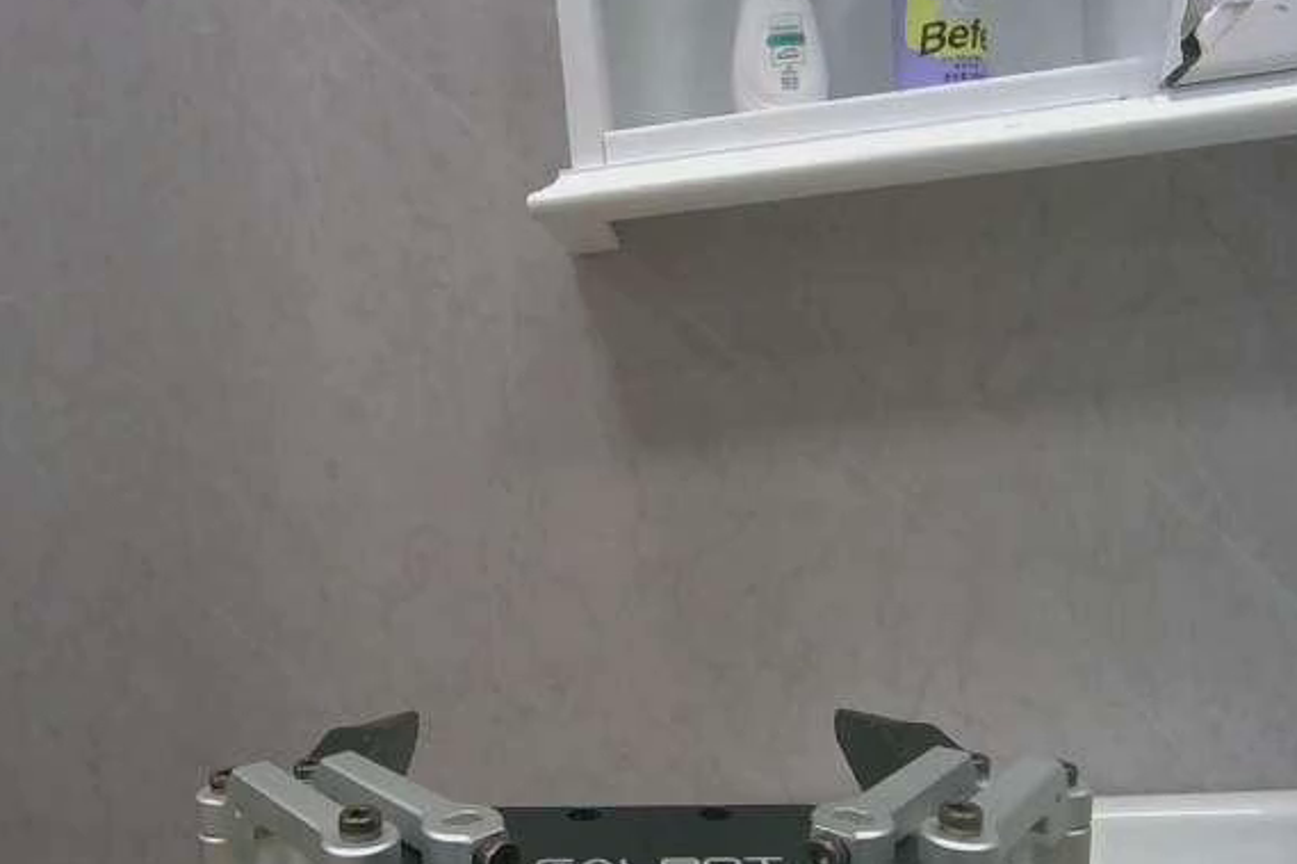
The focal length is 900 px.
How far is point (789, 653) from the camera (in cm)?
56.3
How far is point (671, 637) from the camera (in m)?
0.573
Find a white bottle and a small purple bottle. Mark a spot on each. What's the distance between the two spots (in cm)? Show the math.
White bottle: pixel (778, 64), depth ≈ 44.4 cm
Small purple bottle: pixel (940, 30), depth ≈ 43.2 cm
Difference in the image plane ≈ 7.7 cm
Depth difference = 44.4 - 43.2 = 1.2 cm
Distance = sqrt(difference in the image plane^2 + depth difference^2) = sqrt(7.7^2 + 1.2^2) = 7.8 cm
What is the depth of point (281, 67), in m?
0.555
